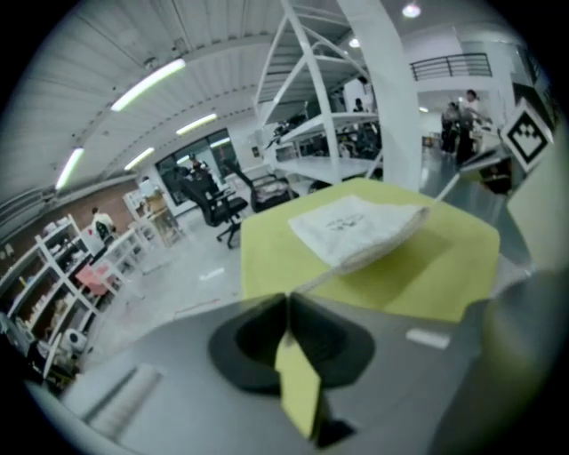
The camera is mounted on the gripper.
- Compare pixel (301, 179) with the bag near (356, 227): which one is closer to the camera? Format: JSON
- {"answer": "bag near (356, 227)"}
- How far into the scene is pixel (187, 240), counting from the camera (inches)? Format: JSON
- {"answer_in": 93.0}
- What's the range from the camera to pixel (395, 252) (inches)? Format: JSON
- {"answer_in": 8.4}
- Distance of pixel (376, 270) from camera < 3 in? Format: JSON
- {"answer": false}
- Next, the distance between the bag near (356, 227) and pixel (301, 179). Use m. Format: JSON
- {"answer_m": 2.836}
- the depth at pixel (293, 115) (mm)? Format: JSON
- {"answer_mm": 1774}
